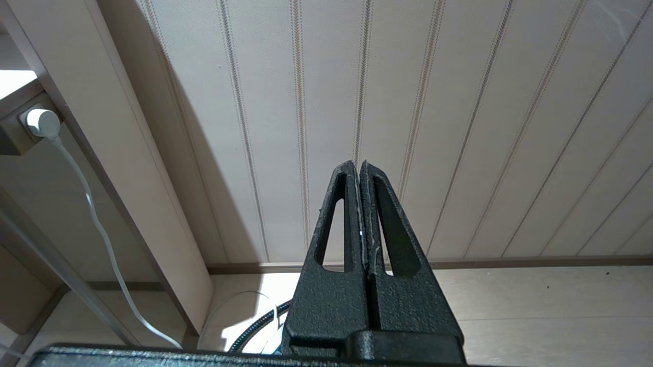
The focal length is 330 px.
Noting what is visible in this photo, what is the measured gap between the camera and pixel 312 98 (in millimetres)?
621

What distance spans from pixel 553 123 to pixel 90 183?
839 millimetres

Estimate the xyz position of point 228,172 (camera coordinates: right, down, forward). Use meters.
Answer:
(-0.227, -0.028, 0.754)

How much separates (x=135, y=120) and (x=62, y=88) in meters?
0.180

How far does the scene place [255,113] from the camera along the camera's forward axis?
25.53 inches

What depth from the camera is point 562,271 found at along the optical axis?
91.2 cm

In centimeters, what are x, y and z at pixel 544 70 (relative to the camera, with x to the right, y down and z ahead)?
(37.6, -19.9, 56.9)

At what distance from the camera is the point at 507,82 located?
586mm

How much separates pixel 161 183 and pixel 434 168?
586 millimetres

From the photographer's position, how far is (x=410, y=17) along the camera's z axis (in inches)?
20.45

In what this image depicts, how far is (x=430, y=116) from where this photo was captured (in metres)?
0.639

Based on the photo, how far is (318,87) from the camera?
0.606m

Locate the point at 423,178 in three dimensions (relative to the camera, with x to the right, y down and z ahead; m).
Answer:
(0.216, -0.014, 0.744)

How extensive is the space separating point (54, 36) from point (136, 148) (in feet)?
0.716

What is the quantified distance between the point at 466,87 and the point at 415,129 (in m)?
0.118

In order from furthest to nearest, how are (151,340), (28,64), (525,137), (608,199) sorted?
1. (151,340)
2. (608,199)
3. (525,137)
4. (28,64)

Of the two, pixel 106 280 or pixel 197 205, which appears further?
pixel 106 280

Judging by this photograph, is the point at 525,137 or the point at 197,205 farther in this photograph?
the point at 197,205

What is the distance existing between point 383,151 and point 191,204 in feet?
1.631

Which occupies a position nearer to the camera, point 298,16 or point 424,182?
point 298,16

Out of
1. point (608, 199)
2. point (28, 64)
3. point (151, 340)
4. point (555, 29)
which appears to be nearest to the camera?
point (28, 64)

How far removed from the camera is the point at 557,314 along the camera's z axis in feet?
2.732

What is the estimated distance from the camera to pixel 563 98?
604mm
